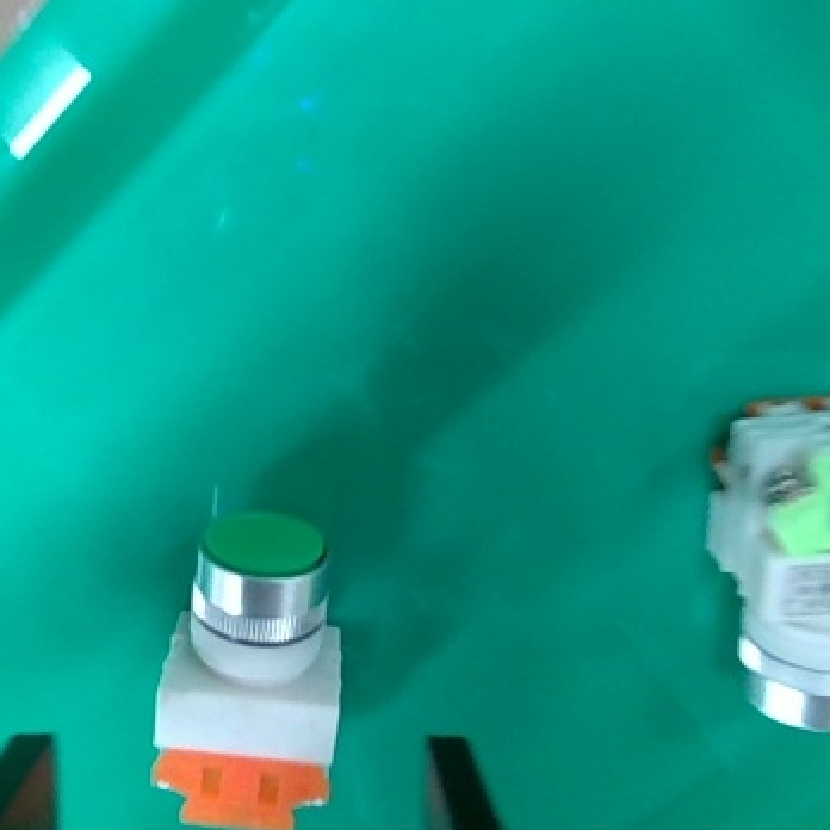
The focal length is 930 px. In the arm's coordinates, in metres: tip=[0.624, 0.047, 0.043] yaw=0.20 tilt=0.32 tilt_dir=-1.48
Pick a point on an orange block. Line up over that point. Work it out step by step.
Orange block: at (230, 790)
Going straight down, the gripper lands at: (249, 700)
Error right in the image ≈ -0.005 m
Error up in the image ≈ -0.023 m
Image right, in the arm's axes = (cos(yaw), sin(yaw)) = (cos(0.20), sin(0.20)) = (0.980, 0.199)
Image up, in the arm's axes = (-sin(yaw), cos(yaw)) = (-0.199, 0.980)
Move = error right · image right + error up · image up = -0.005 · (0.980, 0.199) + (-0.023) · (-0.199, 0.980) = (0.000, -0.024) m
Target = tip + move = (0.624, 0.047) + (0.000, -0.024) = (0.624, 0.023) m
Distance to move = √(0.000² + (-0.024)²) = 0.024 m
Already lined up (within 0.02 m)? 0.024 ≥ 0.02, so no
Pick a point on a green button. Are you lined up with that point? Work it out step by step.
Green button: at (261, 544)
Going straight down, the gripper lands at: (249, 700)
Error right in the image ≈ 0.002 m
Error up in the image ≈ 0.027 m
Image right, in the arm's axes = (cos(yaw), sin(yaw)) = (cos(0.20), sin(0.20)) = (0.980, 0.199)
Image up, in the arm's axes = (-sin(yaw), cos(yaw)) = (-0.199, 0.980)
Move = error right · image right + error up · image up = 0.002 · (0.980, 0.199) + 0.027 · (-0.199, 0.980) = (-0.003, 0.027) m
Target = tip + move = (0.624, 0.047) + (-0.003, 0.027) = (0.621, 0.074) m
Distance to move = √((-0.003)² + 0.027²) = 0.027 m
Lined up (within 0.02 m)? 0.027 ≥ 0.02, so no
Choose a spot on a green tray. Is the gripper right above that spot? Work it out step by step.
Green tray: at (399, 203)
Going straight down, the gripper lands at: (249, 700)
Error right in the image ≈ 0.030 m
Error up in the image ≈ 0.091 m
Image right, in the arm's axes = (cos(yaw), sin(yaw)) = (cos(0.20), sin(0.20)) = (0.980, 0.199)
Image up, in the arm's axes = (-sin(yaw), cos(yaw)) = (-0.199, 0.980)
Move = error right · image right + error up · image up = 0.030 · (0.980, 0.199) + 0.091 · (-0.199, 0.980) = (0.011, 0.095) m
Target = tip + move = (0.624, 0.047) + (0.011, 0.095) = (0.635, 0.142) m
Distance to move = √(0.011² + 0.095²) = 0.096 m
Lined up (within 0.02 m)? 0.096 ≥ 0.02, so no
